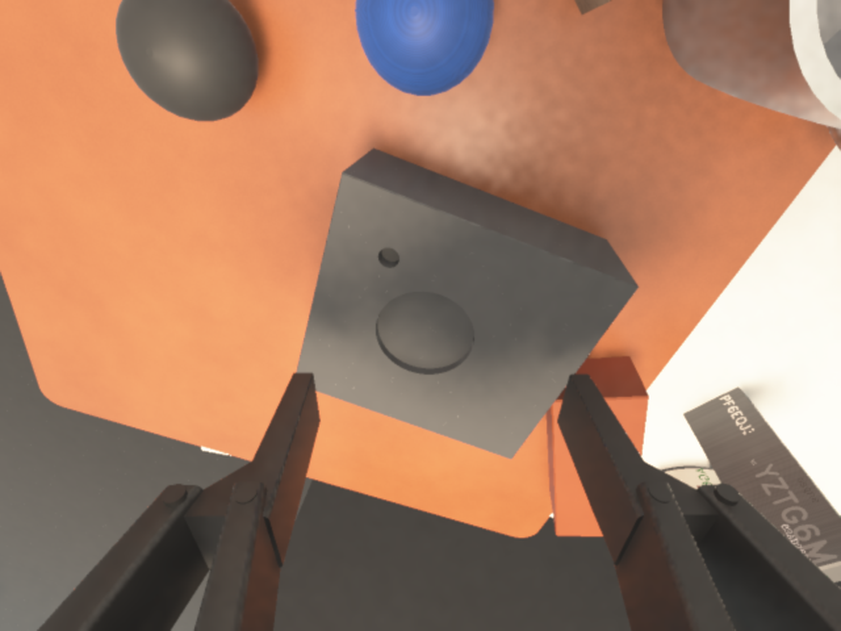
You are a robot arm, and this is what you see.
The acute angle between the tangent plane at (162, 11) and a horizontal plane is 34 degrees.
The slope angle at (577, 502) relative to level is 0 degrees.
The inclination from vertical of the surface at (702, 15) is 4 degrees.
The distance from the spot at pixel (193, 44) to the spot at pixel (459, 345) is 13.4 cm.
